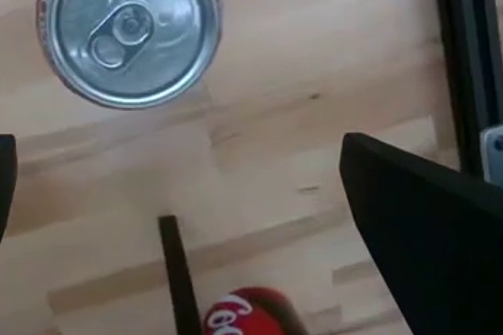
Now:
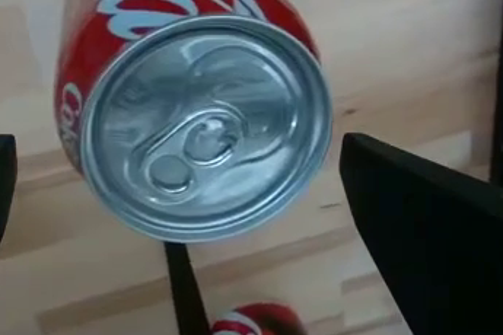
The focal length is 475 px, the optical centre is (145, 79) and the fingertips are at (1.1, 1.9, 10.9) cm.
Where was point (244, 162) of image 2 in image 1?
[160, 49]
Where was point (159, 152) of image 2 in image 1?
[98, 34]
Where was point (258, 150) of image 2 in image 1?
[169, 41]
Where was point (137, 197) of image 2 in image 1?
[87, 70]
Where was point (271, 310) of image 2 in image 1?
[264, 294]
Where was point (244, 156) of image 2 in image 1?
[159, 44]
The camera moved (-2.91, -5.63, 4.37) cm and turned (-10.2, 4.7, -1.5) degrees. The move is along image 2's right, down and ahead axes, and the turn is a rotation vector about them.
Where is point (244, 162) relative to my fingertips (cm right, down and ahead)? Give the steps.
Same point in image 1: (160, 49)
Lens distortion: small
With the camera's turn undone = (160, 49) rotated by (10.2, -4.7, 1.5) degrees = (123, -38)
Disparity in y = -38 − 162 = -200 px
Pixels from centre = -38 − 79 = -117 px
Depth = (focal length × move down − pixels from centre × move ahead) / disparity = (475 × (-5.63) − (-117) × 4.37) / (-200) = (-2674.25 − (-511.29)) / (-200) = -2162.96 / (-200) = 10.8 cm
Right of the camera = (x − centre x) × depth / focal length = (244 − 145) × 10.8 / 475 = 2.3 cm
Down from the camera = (y − centre y) × depth / focal length = (162 − 79) × 10.8 / 475 = 1.9 cm
From the fingertips = (right, down, depth) − fingertips = (2.3, 1.9, 10.8) − (1.1, 1.9, 10.9) = (1.2, 0.0, -0.1) cm
Between the fingers? yes
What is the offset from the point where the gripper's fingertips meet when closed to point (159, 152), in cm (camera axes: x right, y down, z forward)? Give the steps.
Same point in image 1: (98, 34)
Lens distortion: small
With the camera's turn undone = (98, 34) rotated by (10.2, -4.7, 1.5) degrees = (58, -57)
Disparity in y = -57 − 152 = -209 px
Pixels from centre = -57 − 79 = -136 px
Depth = (focal length × move down − pixels from centre × move ahead) / disparity = (475 × (-5.63) − (-136) × 4.37) / (-209) = (-2674.25 − (-594.32)) / (-209) = -2079.93 / (-209) = 10.0 cm
Right of the camera = (x − centre x) × depth / focal length = (159 − 145) × 10.0 / 475 = 0.3 cm
Down from the camera = (y − centre y) × depth / focal length = (152 − 79) × 10.0 / 475 = 1.5 cm
From the fingertips = (right, down, depth) − fingertips = (0.3, 1.5, 10.0) − (1.1, 1.9, 10.9) = (-0.8, -0.4, -0.9) cm
Between the fingers? yes
